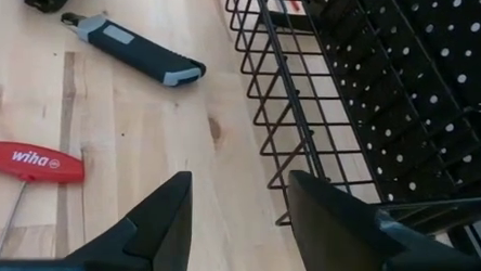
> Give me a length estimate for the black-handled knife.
around 15.1 cm
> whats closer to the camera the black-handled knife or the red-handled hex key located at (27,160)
the red-handled hex key
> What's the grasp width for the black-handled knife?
around 3.1 cm
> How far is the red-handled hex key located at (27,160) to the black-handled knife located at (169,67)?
around 14.6 cm
